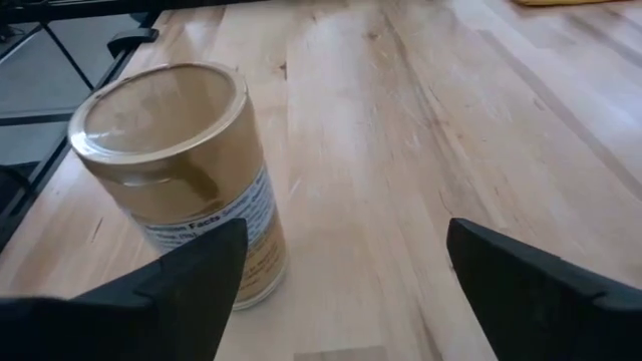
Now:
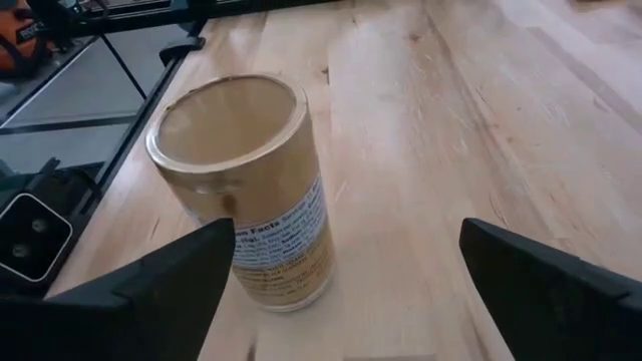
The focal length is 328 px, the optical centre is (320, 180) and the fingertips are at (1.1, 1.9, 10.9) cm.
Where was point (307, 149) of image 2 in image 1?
[247, 139]
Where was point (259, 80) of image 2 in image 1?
[199, 69]
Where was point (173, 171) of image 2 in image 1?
[98, 164]
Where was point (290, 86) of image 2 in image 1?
[231, 75]
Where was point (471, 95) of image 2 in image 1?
[424, 93]
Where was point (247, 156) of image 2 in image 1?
[181, 146]
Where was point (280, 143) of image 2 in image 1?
[216, 132]
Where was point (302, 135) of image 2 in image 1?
[241, 124]
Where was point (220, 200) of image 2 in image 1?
[153, 192]
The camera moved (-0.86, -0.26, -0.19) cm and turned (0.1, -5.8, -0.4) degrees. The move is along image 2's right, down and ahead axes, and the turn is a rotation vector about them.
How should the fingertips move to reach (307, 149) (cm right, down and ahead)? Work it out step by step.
Match in image 1: (247, 139)
Lens distortion: small
Without the rotation = (247, 139) rotated by (-0.1, 5.8, 0.4) degrees = (281, 140)
Disparity in x = 281 − 307 = -26 px
Pixels from centre = 281 − 320 = -39 px
Depth = (focal length × move right − pixels from centre × move ahead) ÷ disparity = (328 × (-0.86) − (-39) × (-0.19)) ÷ (-26) = (-282.08 − 7.41) ÷ (-26) = -289.49 ÷ (-26) = 11.1 cm
Right of the camera = (x − centre x) × depth ÷ focal length = (307 − 320) × 11.1 ÷ 328 = -0.4 cm
Down from the camera = (y − centre y) × depth ÷ focal length = (149 − 180) × 11.1 ÷ 328 = -1.0 cm
From the fingertips = (right, down, depth) − fingertips = (-0.4, -1.0, 11.1) − (1.1, 1.9, 10.9) = (-1.5, -2.9, 0.2) cm
Would the fingertips close on that exact spot? no
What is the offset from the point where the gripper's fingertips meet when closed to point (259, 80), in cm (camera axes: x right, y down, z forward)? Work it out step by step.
Match in image 1: (199, 69)
Lens distortion: small
Without the rotation = (199, 69) rotated by (-0.1, 5.8, 0.4) degrees = (236, 72)
Disparity in x = 236 − 259 = -23 px
Pixels from centre = 236 − 320 = -84 px
Depth = (focal length × move right − pixels from centre × move ahead) ÷ disparity = (328 × (-0.86) − (-84) × (-0.19)) ÷ (-23) = (-282.08 − 15.96) ÷ (-23) = -298.04 ÷ (-23) = 13.0 cm
Right of the camera = (x − centre x) × depth ÷ focal length = (259 − 320) × 13.0 ÷ 328 = -2.4 cm
Down from the camera = (y − centre y) × depth ÷ focal length = (80 − 180) × 13.0 ÷ 328 = -4.0 cm
From the fingertips = (right, down, depth) − fingertips = (-2.4, -4.0, 13.0) − (1.1, 1.9, 10.9) = (-3.5, -5.9, 2.1) cm
Would the fingertips close on that exact spot? no
